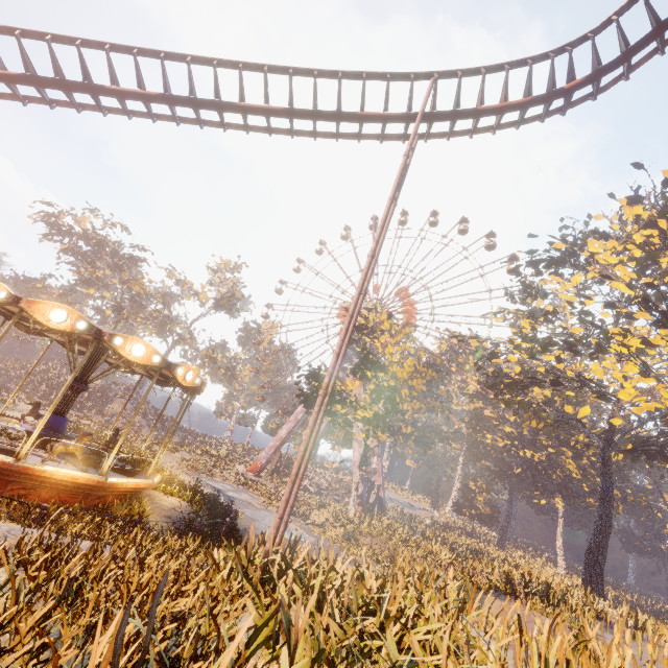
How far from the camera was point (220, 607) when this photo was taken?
4395mm

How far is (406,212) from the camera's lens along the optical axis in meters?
60.3

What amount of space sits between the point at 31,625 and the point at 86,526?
551 cm

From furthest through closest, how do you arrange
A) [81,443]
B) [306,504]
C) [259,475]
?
[259,475] → [306,504] → [81,443]

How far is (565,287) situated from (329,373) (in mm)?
29880

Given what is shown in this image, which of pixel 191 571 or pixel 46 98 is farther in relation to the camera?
pixel 46 98

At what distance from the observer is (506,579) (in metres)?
15.7

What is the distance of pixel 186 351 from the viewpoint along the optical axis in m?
70.0

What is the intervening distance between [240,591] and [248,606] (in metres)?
1.01

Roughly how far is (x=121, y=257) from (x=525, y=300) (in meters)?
51.0

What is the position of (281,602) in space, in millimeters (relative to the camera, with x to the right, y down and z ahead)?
(-607, 3093, 3844)

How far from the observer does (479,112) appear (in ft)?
40.8

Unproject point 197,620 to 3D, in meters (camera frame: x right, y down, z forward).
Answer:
(-1.66, 3.49, 4.07)

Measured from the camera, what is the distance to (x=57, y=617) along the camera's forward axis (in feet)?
9.82

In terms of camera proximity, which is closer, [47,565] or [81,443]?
[47,565]

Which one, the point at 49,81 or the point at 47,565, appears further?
the point at 49,81

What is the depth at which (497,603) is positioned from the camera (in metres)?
14.8

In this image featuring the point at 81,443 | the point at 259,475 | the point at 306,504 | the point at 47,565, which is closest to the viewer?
the point at 47,565

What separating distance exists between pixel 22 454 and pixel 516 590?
768 inches

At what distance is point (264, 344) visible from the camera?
3142 inches

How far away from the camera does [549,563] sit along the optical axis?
50.8m

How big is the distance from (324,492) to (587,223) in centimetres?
4148

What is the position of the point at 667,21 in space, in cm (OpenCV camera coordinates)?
(1098, -1029, 1099)
